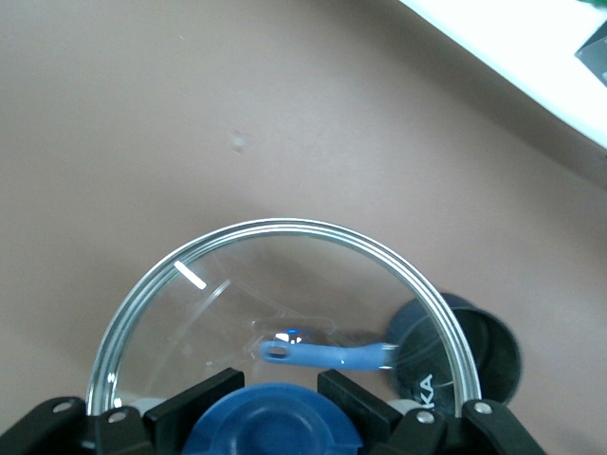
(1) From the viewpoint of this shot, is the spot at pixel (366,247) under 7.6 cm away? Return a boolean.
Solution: false
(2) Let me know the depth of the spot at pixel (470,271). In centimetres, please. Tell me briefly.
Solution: Depth: 54.2 cm.
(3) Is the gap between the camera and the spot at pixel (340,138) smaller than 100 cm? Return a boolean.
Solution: true
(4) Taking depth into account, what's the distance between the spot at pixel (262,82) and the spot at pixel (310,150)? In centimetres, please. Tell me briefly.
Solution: roughly 11.4 cm
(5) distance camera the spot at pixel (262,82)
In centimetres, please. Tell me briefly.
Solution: Maybe 51.0 cm.
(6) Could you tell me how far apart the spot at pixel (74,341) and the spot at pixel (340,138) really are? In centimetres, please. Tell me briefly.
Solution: The distance is about 50.4 cm.
